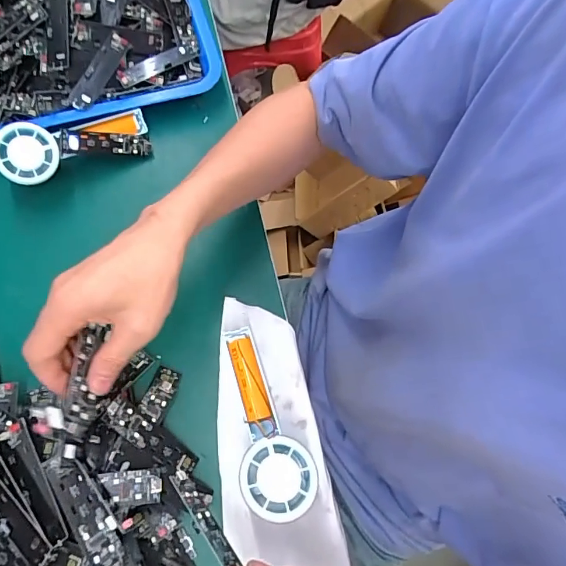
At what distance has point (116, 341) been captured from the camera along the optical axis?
305 millimetres

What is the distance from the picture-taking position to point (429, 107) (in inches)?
12.65

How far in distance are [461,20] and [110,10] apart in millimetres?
376

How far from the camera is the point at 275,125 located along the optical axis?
37.4cm

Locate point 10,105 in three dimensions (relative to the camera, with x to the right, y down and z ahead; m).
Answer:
(-0.290, -0.189, 0.440)

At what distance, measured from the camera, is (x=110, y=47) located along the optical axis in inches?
17.98

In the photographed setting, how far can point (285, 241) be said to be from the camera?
3.330 ft

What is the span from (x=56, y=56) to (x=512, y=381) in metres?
0.49

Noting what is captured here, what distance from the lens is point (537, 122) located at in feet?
0.84

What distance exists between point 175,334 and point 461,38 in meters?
0.32

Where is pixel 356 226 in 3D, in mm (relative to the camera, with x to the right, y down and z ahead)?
(85, -67, 530)

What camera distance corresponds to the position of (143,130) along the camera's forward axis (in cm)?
46.2

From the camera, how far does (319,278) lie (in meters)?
0.64

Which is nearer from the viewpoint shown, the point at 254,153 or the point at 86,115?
the point at 254,153

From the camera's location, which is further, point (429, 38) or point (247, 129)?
point (247, 129)

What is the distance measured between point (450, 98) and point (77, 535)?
0.39 meters

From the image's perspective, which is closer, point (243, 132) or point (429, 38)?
point (429, 38)

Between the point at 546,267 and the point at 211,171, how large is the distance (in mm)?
230

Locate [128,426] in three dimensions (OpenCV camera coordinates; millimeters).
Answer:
(-127, 116, 359)

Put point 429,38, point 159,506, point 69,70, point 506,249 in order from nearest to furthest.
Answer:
point 506,249
point 429,38
point 159,506
point 69,70

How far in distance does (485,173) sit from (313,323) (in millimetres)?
352

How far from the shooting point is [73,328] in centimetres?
28.8

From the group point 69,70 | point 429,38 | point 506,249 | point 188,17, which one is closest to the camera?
point 506,249
